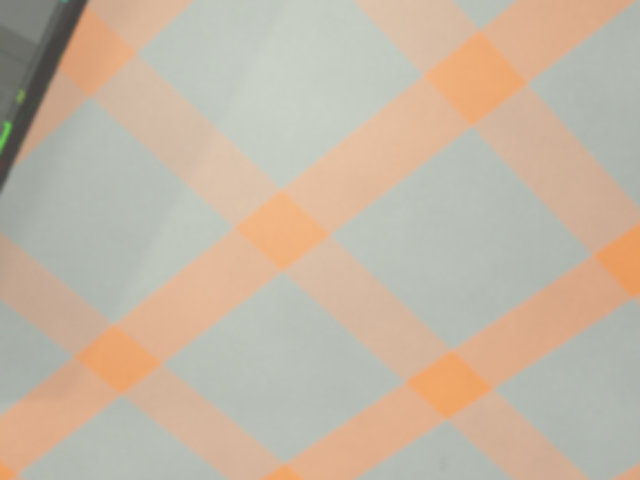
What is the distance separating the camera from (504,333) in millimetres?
231

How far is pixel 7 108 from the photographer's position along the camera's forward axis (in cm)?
19.5

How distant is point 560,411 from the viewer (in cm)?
24.0

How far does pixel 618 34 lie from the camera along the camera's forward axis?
192 millimetres

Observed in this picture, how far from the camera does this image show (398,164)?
21.3 cm
